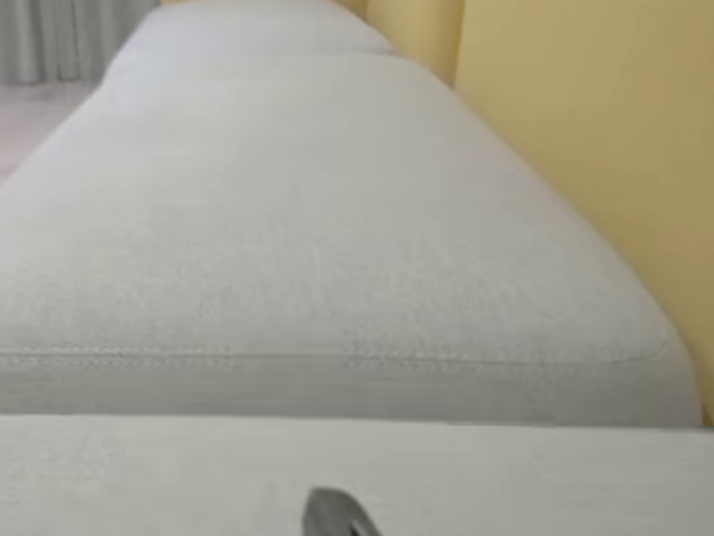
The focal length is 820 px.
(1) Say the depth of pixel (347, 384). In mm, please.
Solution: 507 mm.
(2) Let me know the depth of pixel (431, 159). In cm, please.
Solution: 82.7 cm.
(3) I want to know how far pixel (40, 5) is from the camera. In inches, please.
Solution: 132.3 in.
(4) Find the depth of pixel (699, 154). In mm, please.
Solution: 674 mm.
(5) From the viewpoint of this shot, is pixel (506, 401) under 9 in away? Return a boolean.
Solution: False
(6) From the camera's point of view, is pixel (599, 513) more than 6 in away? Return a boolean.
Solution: True
